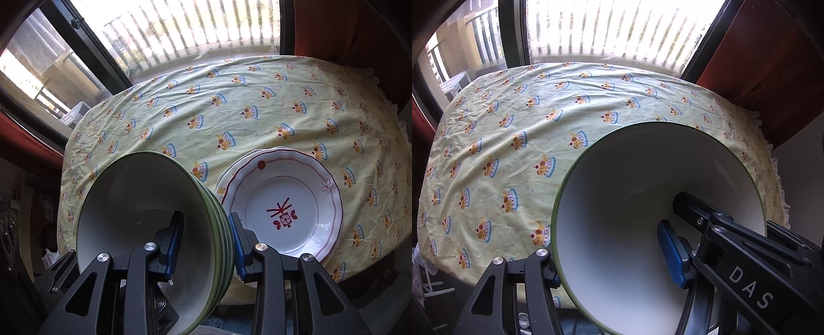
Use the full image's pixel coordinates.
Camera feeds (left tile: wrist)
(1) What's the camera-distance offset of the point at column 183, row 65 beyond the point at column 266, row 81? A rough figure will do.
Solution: 24 cm.
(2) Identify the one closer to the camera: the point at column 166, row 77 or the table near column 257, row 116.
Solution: The table near column 257, row 116.
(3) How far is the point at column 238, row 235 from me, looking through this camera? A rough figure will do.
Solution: 9 cm.
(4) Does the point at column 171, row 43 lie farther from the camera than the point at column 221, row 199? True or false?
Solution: True.
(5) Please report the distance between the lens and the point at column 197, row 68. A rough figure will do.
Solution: 40 cm.
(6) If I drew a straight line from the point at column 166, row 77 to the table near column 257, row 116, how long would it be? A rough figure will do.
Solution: 32 cm.
